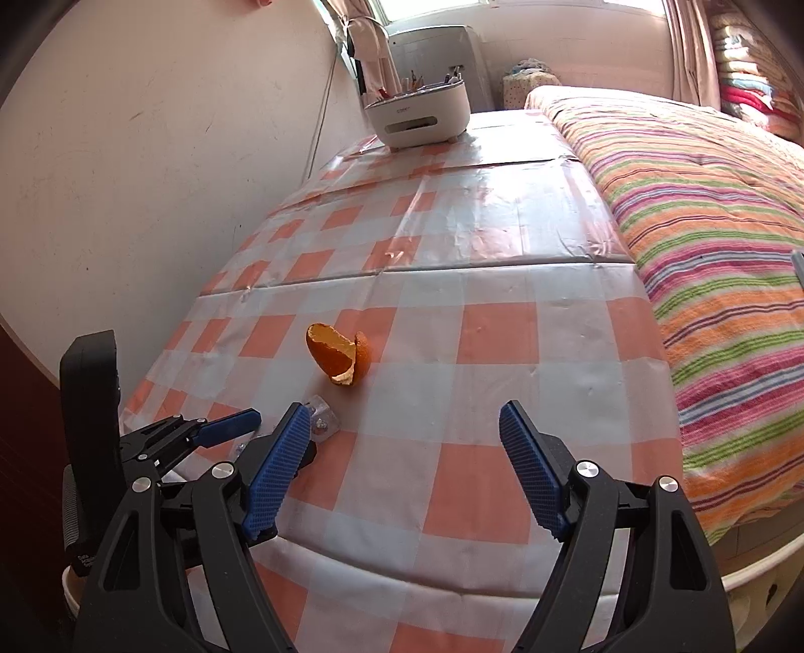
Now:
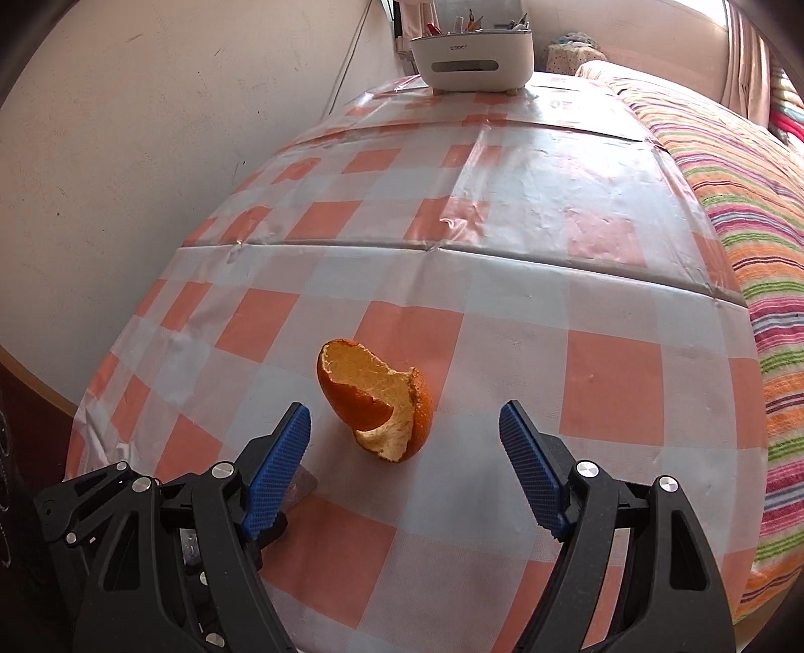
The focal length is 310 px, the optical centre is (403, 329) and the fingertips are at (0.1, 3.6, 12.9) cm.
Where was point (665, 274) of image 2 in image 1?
[546, 256]
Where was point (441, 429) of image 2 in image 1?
[382, 370]
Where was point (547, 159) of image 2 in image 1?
[468, 195]
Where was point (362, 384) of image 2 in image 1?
[331, 343]
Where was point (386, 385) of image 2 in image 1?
[347, 347]
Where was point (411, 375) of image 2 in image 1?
[357, 335]
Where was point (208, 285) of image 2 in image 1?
[228, 318]
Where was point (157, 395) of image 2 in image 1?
[193, 396]
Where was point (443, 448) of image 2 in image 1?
[383, 381]
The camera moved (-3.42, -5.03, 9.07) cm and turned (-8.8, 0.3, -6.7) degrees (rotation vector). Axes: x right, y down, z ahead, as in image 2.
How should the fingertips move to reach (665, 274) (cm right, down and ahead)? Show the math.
Same point in image 1: (546, 256)
Lens distortion: too large to triangulate
Estimated depth ≈ 14.3 cm
Right of the camera ≈ 16.8 cm
Down from the camera ≈ -3.6 cm
Offset = (right, down, depth) - fingertips = (16.8, -3.6, 14.3) - (0.1, 3.6, 12.9) = (16.7, -7.2, 1.4) cm
If I closed now, would that point be between the fingertips? no
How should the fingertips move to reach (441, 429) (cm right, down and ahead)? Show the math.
Same point in image 1: (382, 370)
Lens distortion: small
Corrected for the turn = (382, 370) rotated by (8.8, -0.3, 6.7) degrees = (379, 319)
Shift in y = 319 - 429 = -110 px
Pixels from centre = 319 - 329 = -10 px
Depth = (focal length * move down - pixels from centre * move ahead) / shift = (310 * (-5.03) - (-10) * 9.07) / (-110) = (-1559.3 - (-90.7)) / (-110) = -1468.6 / (-110) = 13.4 cm
Right of the camera ≈ 1.7 cm
Down from the camera ≈ 4.5 cm
Offset = (right, down, depth) - fingertips = (1.7, 4.5, 13.4) - (0.1, 3.6, 12.9) = (1.6, 0.9, 0.5) cm
If I closed now, would that point be between the fingertips? yes
